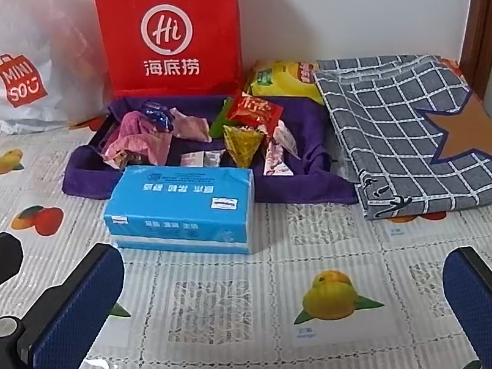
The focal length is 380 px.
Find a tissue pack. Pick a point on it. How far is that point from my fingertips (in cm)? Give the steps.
Where the fingertips would meet: pixel (286, 244), depth ≈ 12.9 cm
Tissue pack: pixel (182, 210), depth ≈ 36.7 cm
Ahead = object depth − fingertip depth = 36.7 − 12.9 = 23.8 cm
Right of the fingertips ≈ -10.3 cm
Down from the fingertips ≈ 3.4 cm
Total distance = √(ahead² + right² + down²) = √(23.8² + (-10.3)² + 3.4²) = 26.2 cm
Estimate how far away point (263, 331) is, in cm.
31.1
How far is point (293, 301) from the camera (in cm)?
34.4
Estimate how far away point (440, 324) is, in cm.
31.0
